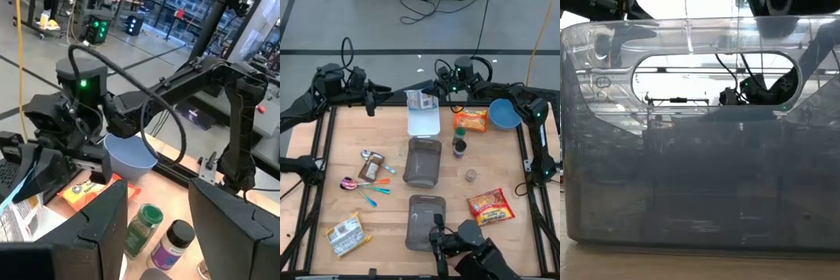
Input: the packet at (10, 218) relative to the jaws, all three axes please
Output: 15.8 cm to the left, 13.2 cm down and 15.4 cm forward, gripper frame.
